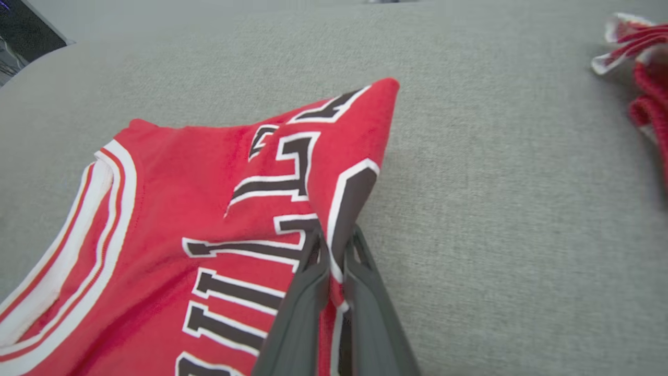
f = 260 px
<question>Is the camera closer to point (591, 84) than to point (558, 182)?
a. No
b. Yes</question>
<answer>a.</answer>
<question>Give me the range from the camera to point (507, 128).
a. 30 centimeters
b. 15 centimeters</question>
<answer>b.</answer>
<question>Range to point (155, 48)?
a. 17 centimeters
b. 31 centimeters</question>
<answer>b.</answer>
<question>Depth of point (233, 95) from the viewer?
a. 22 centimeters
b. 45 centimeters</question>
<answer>a.</answer>
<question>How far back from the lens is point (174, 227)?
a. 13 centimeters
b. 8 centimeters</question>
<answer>a.</answer>
